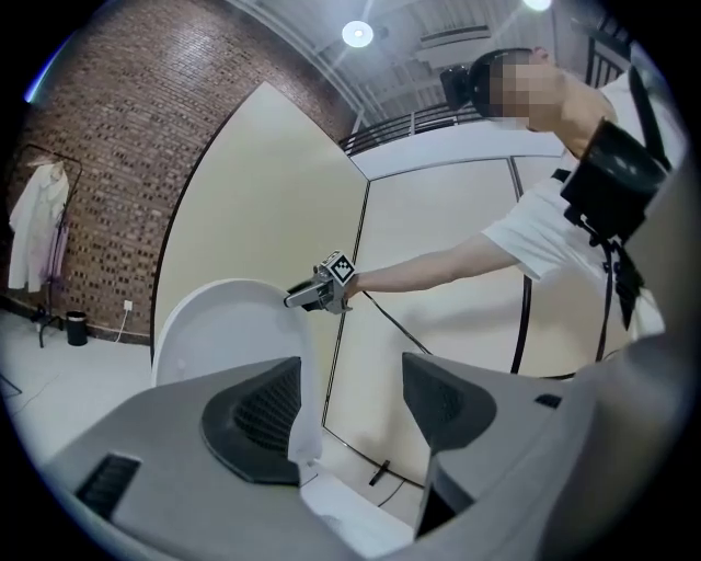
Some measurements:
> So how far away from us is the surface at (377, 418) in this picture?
69.3 cm, roughly.
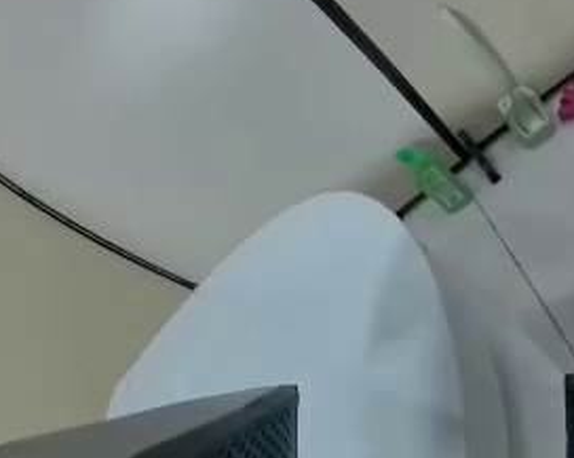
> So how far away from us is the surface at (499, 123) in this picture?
69.4 cm, roughly.
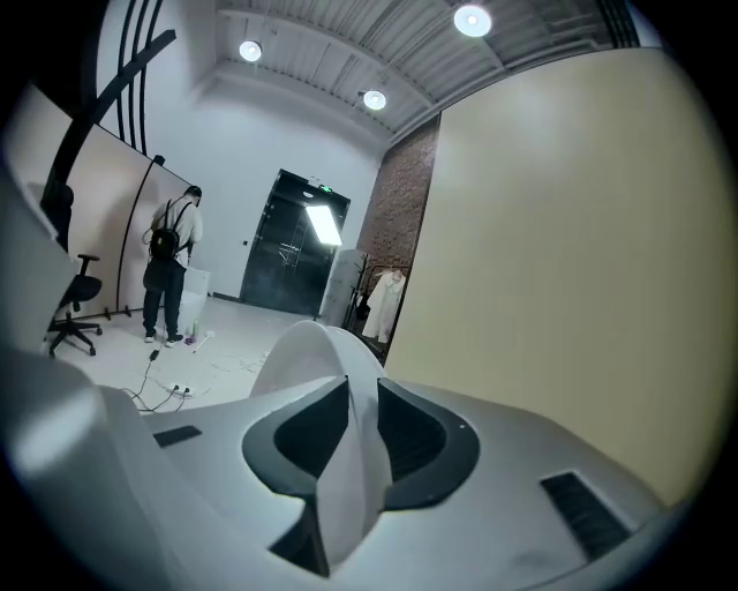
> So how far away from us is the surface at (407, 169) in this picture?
327.7 cm, roughly.
